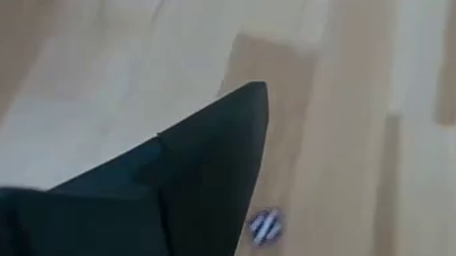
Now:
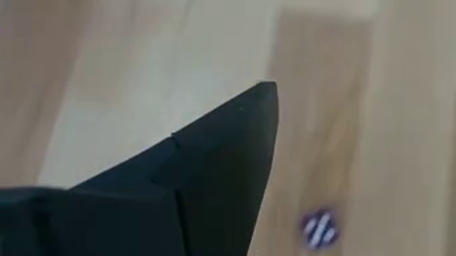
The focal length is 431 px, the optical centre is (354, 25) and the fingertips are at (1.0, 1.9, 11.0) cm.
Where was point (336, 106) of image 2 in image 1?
[284, 120]
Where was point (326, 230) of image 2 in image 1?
[270, 228]
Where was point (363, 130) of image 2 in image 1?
[305, 143]
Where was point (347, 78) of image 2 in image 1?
[295, 97]
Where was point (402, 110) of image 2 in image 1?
[340, 128]
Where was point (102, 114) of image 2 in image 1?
[58, 114]
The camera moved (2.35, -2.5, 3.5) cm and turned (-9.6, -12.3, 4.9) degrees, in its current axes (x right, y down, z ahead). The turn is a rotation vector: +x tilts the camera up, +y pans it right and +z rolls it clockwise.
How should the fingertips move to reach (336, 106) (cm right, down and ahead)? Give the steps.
Same point in image 1: (284, 120)
Lens distortion: small
Corrected for the turn = (284, 120) rotated by (9.6, 12.3, -4.9) degrees = (383, 47)
Parallax in y = 47 - 106 = -59 px
Pixels from centre = 47 - 25 = 22 px
Depth = (focal length * move down - pixels from centre * move ahead) / parallax = (431 * (-2.5) - 22 * 3.5) / (-59) = (-1077.5 - 77) / (-59) = -1154.5 / (-59) = 19.6 cm
Right of the camera = (x - centre x) * depth / focal length = (336 - 354) * 19.6 / 431 = -0.8 cm
Down from the camera = (y - centre y) * depth / focal length = (106 - 25) * 19.6 / 431 = 3.7 cm
From the fingertips = (right, down, depth) - fingertips = (-0.8, 3.7, 19.6) - (1.0, 1.9, 11.0) = (-1.8, 1.8, 8.6) cm
Between the fingers? no
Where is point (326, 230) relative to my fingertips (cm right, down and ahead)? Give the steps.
Same point in image 1: (270, 228)
Lens distortion: small
Corrected for the turn = (270, 228) rotated by (9.6, 12.3, -4.9) degrees = (379, 145)
Parallax in y = 145 - 230 = -85 px
Pixels from centre = 145 - 25 = 120 px
Depth = (focal length * move down - pixels from centre * move ahead) / parallax = (431 * (-2.5) - 120 * 3.5) / (-85) = (-1077.5 - 420) / (-85) = -1497.5 / (-85) = 17.6 cm
Right of the camera = (x - centre x) * depth / focal length = (326 - 354) * 17.6 / 431 = -1.1 cm
Down from the camera = (y - centre y) * depth / focal length = (230 - 25) * 17.6 / 431 = 8.4 cm
From the fingertips = (right, down, depth) - fingertips = (-1.1, 8.4, 17.6) - (1.0, 1.9, 11.0) = (-2.1, 6.5, 6.6) cm
Between the fingers? no
